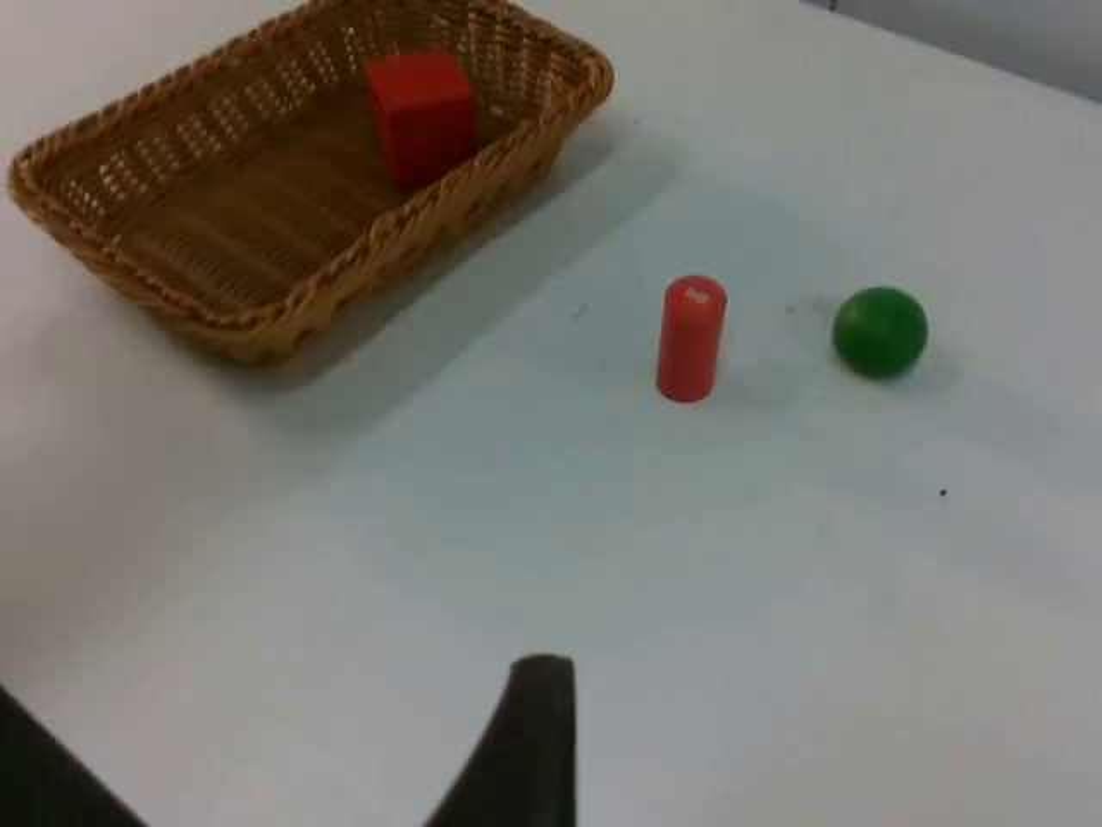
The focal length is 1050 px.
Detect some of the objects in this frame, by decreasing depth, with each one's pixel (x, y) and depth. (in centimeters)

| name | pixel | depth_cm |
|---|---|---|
| brown wicker basket | [243, 198] | 60.5 |
| red cube | [422, 104] | 56.7 |
| green ball | [880, 333] | 50.4 |
| red cylinder | [694, 309] | 47.4 |

